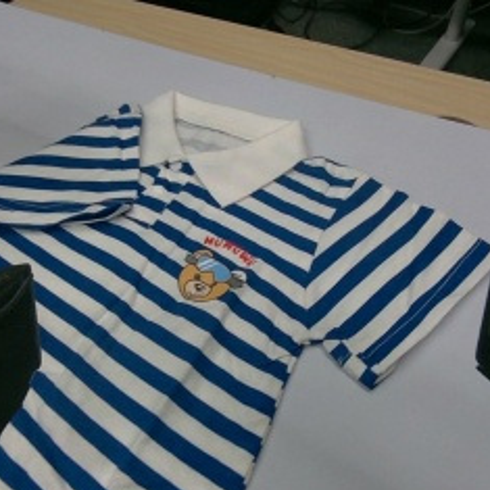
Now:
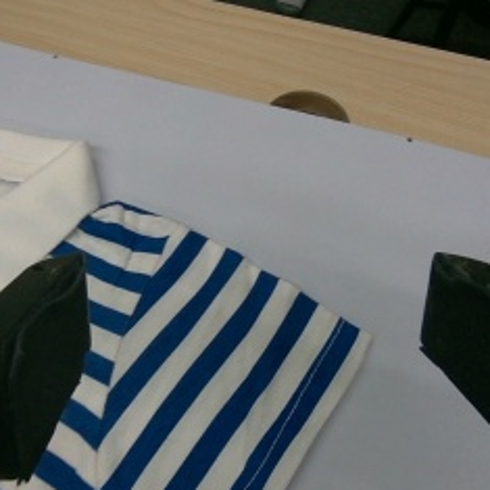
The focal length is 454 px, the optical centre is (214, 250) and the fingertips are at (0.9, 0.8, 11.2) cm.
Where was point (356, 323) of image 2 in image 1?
out of view
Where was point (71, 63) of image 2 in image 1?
[285, 81]
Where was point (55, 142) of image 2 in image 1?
[278, 120]
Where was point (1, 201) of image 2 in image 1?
[243, 147]
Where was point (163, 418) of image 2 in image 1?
[351, 278]
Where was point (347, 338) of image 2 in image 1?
[483, 250]
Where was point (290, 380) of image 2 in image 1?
[441, 269]
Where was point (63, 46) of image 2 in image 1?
[276, 73]
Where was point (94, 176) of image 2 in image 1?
[304, 140]
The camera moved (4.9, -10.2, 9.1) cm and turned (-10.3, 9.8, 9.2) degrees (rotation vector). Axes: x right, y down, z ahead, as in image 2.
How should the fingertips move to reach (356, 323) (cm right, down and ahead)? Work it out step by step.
In image 1: out of view, so can't triangulate
Depth by eye ≈ 18.3 cm
Right of the camera = (x - centre x) * depth / focal length = (356 - 214) * 18.3 / 454 = 5.7 cm
Down from the camera = (y - centre y) * depth / focal length = (323 - 250) * 18.3 / 454 = 2.9 cm
Offset = (right, down, depth) - fingertips = (5.7, 2.9, 18.3) - (0.9, 0.8, 11.2) = (4.8, 2.1, 7.1) cm
If I closed now, would that point be between the fingertips? no
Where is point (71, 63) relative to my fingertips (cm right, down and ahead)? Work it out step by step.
In image 1: (285, 81)
Lens distortion: small
Corrected for the turn = (285, 81) rotated by (10.3, -9.8, -9.2) degrees = (173, -22)
Shift in x = 173 - 71 = 102 px
Pixels from centre = 173 - 214 = -41 px
Depth = (focal length * move right - pixels from centre * move ahead) / shift = (454 * 4.9 - (-41) * 9.1) / 102 = (2224.6 - (-373.1)) / 102 = 2597.7 / 102 = 25.5 cm
Right of the camera ≈ -8.1 cm
Down from the camera ≈ -10.6 cm
Offset = (right, down, depth) - fingertips = (-8.1, -10.6, 25.5) - (0.9, 0.8, 11.2) = (-9.0, -11.4, 14.3) cm
If I closed now, would that point be between the fingertips? no
